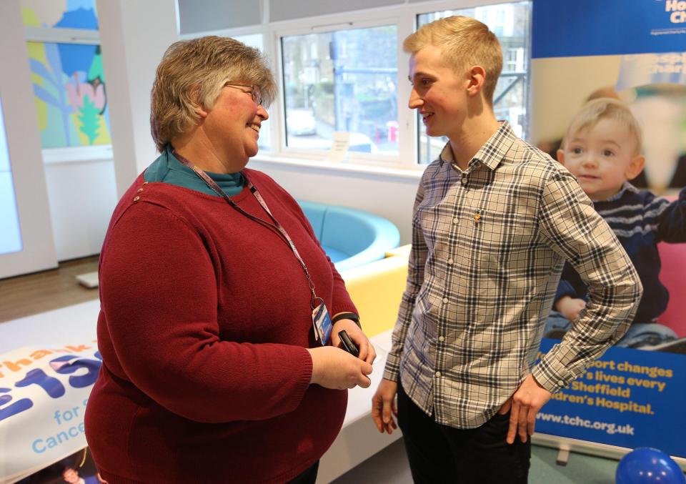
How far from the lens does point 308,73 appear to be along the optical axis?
5.24 meters

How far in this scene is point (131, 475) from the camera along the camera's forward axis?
3.66 ft

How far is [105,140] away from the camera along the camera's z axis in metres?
6.09

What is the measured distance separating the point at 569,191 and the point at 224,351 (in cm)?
74

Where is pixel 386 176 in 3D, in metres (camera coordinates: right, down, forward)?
(0.32, -0.49, 4.34)

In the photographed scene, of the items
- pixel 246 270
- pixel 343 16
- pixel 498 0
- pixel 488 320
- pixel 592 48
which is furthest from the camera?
pixel 343 16

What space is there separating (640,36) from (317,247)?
5.11ft

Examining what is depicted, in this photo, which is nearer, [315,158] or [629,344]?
[629,344]

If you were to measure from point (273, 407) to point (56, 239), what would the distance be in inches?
216

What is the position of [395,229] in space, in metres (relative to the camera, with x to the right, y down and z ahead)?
(0.35, -0.08, 3.84)

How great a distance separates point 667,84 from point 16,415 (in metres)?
2.43

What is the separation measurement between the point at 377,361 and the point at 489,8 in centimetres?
245

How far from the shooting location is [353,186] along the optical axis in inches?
182

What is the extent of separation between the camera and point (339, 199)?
4.77 metres

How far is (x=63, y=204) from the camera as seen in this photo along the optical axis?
5.78 metres

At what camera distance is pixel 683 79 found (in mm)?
2080

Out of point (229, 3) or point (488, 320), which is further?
point (229, 3)

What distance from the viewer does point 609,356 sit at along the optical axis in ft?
8.00

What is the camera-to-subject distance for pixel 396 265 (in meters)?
2.92

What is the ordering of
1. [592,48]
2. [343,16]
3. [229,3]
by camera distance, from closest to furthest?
[592,48]
[343,16]
[229,3]

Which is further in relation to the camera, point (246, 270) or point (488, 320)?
point (488, 320)

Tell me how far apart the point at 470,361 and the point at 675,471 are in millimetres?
1130

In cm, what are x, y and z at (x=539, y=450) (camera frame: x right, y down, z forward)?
(91, 96, 268)
